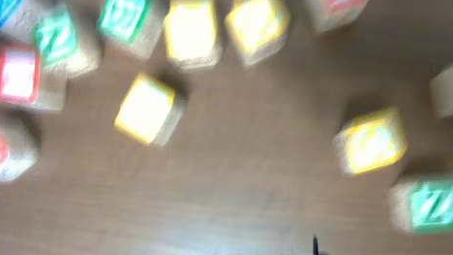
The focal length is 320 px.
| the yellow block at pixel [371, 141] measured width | 3.5 cm |
